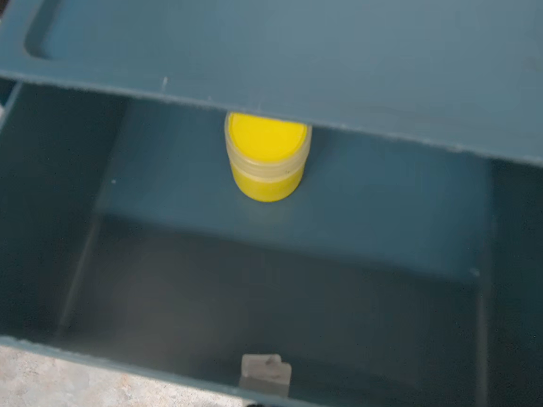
closer to camera: pixel x=230, y=210 or pixel x=123, y=31?
Pixel x=123, y=31 is the nearer one.
i need the depth for pixel x=394, y=204
15.3 cm or so.
Compute the depth of pixel x=151, y=63 in camera coordinates.
Maybe 9.4 cm.
